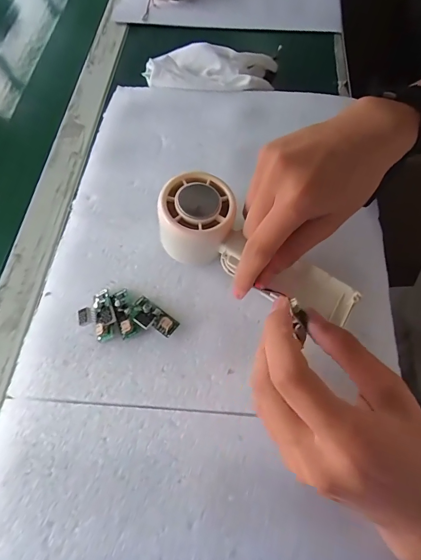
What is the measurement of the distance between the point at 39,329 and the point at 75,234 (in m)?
0.085

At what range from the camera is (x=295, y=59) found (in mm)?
421

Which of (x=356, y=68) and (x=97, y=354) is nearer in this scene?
(x=97, y=354)

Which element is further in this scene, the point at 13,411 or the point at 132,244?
the point at 132,244

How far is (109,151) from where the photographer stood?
353mm

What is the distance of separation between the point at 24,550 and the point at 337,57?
0.561 m

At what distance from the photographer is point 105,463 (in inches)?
9.60

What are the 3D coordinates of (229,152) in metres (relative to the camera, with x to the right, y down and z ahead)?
(0.020, -0.131, 0.343)

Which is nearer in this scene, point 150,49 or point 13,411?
point 13,411

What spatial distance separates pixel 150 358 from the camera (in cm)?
26.4

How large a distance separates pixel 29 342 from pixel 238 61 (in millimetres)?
357

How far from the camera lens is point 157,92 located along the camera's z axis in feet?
1.250

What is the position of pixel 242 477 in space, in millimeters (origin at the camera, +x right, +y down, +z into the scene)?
(22, 124, 233)

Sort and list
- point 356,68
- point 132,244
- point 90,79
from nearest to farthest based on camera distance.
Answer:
1. point 132,244
2. point 90,79
3. point 356,68

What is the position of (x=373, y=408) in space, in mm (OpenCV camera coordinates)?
(86, 67, 183)

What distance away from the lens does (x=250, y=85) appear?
1.234ft

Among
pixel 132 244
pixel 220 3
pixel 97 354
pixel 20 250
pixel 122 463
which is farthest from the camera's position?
pixel 220 3

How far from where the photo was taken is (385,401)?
0.603 ft

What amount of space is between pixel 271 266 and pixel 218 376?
0.287 ft

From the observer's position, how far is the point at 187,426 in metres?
0.247

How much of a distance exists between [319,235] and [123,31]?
1.479 feet

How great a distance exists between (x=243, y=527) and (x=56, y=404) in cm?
14.4

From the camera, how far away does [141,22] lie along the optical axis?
47.0cm
